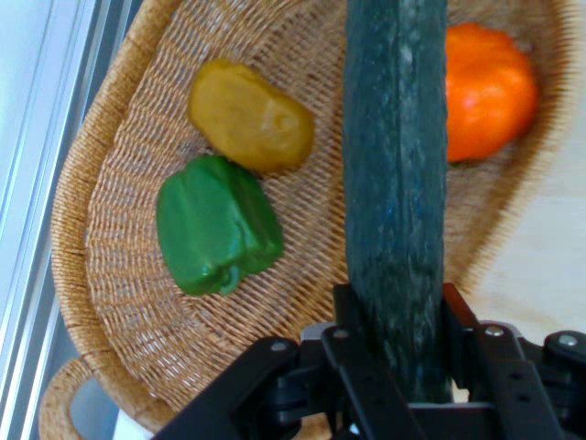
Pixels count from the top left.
- Give the depth of the green pepper @ [221, 233] relative to the camera.
a: 64.3 cm
b: 241.3 cm
c: 124.6 cm
d: 33.2 cm
- d: 33.2 cm
- Is the cucumber @ [396, 114] or the orange tomato @ [491, 82] the nearer one?
a: the cucumber
b: the orange tomato
- a: the cucumber
- Can I get the width of the green pepper @ [221, 233]?
a: 15.4 cm
b: 7.7 cm
- b: 7.7 cm
- I want to know how far the cucumber @ [396, 114] is from the orange tomato @ [491, 82].
a: 8.5 cm
b: 29.8 cm
c: 15.9 cm
- c: 15.9 cm
